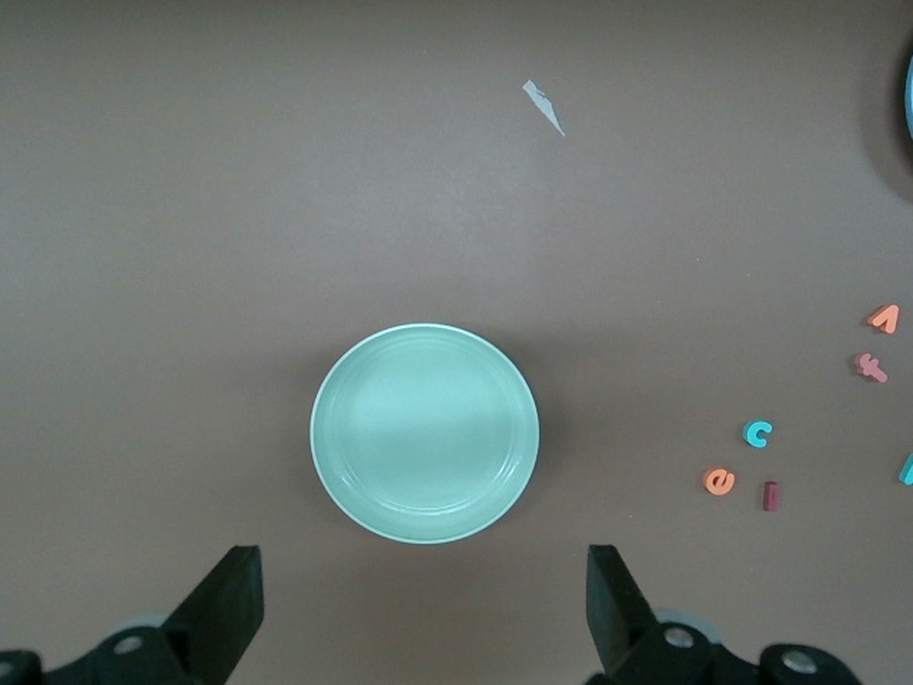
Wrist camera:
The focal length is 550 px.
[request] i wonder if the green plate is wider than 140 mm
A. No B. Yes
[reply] B
